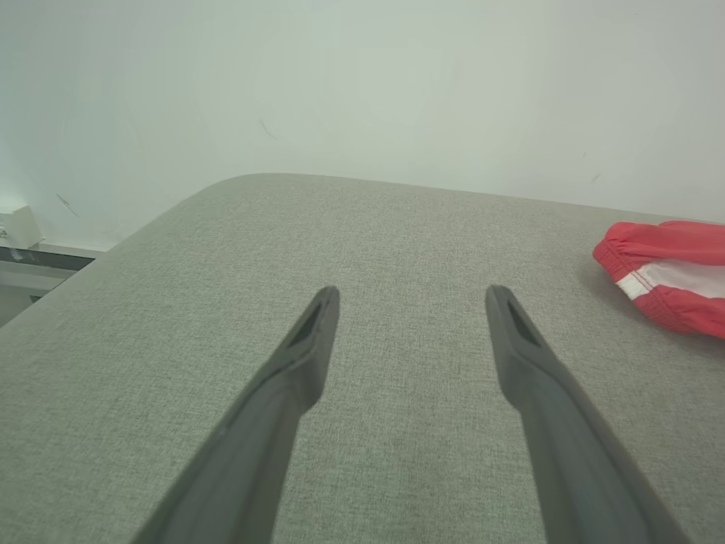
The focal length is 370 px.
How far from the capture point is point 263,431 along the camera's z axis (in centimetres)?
6.8

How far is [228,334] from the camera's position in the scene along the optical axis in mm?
254

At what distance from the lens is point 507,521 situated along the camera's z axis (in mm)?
158

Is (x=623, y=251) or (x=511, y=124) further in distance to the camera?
(x=511, y=124)

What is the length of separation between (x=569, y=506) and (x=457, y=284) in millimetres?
236

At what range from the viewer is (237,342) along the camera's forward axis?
24.8 centimetres

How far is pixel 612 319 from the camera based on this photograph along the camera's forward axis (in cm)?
24.6

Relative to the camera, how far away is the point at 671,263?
239 mm

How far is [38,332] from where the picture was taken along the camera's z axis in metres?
0.268

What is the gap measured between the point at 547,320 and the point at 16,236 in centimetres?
106.8

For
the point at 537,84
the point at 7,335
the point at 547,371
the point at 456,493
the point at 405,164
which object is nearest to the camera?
the point at 547,371

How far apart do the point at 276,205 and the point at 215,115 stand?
1.170 feet

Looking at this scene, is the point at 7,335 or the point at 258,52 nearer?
the point at 7,335

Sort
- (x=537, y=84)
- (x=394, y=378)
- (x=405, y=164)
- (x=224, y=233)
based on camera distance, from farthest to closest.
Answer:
(x=405, y=164)
(x=537, y=84)
(x=224, y=233)
(x=394, y=378)

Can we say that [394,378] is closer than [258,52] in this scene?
Yes

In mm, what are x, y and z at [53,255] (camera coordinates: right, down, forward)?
(-690, -36, 882)

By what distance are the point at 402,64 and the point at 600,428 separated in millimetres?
628

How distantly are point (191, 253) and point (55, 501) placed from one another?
0.206 meters

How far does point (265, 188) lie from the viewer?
1.566 feet

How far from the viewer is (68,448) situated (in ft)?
0.642

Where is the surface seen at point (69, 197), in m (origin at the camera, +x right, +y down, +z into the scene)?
(-0.610, -0.155, 0.825)

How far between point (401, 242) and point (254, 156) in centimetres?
46.5

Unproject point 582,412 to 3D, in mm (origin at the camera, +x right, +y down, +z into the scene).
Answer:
(40, 26, 61)
